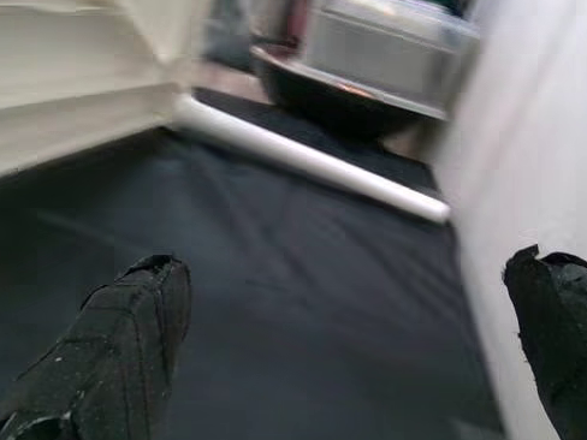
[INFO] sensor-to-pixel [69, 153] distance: 48 cm.
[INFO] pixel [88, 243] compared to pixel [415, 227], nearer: Pixel [88, 243].
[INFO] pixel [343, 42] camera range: 81 cm.
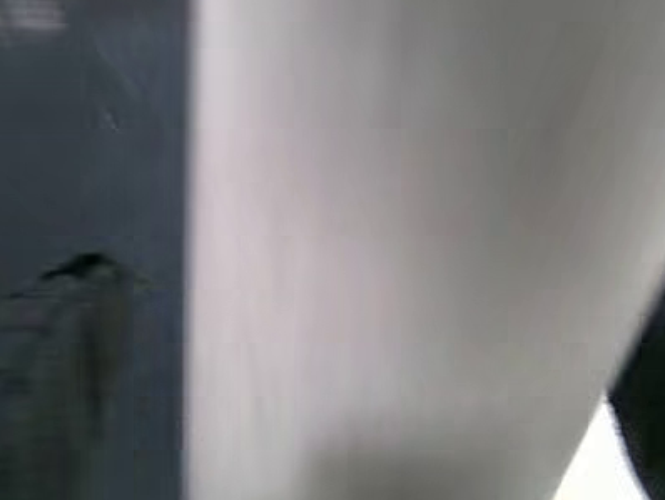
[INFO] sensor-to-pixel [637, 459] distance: 9 cm.
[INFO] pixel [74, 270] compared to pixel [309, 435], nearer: Pixel [309, 435].
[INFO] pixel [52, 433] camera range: 7 cm.
